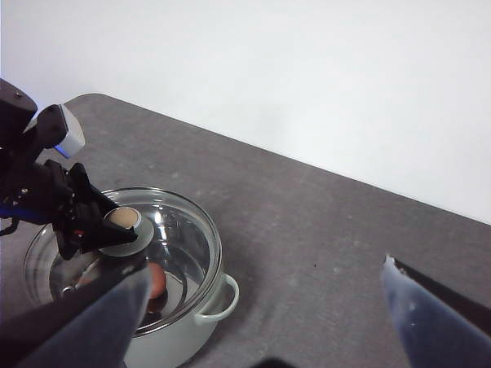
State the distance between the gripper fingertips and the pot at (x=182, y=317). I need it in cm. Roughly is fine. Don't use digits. thirty-four centimetres
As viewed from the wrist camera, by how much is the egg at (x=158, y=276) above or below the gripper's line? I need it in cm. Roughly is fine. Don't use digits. down: twenty-one centimetres
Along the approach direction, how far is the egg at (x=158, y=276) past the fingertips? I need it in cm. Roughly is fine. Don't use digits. thirty-one centimetres
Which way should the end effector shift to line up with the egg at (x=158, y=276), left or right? left
